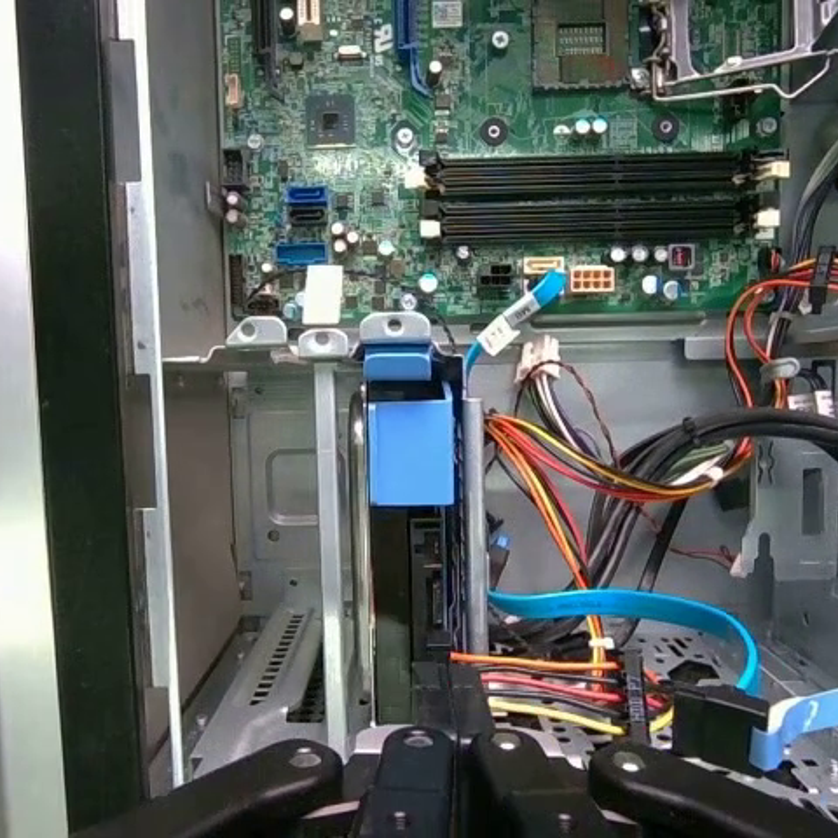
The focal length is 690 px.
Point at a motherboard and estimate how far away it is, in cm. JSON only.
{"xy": [447, 149], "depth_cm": 30.3}
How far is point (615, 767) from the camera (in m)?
0.104
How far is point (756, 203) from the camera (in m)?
0.285
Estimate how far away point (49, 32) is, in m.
0.151
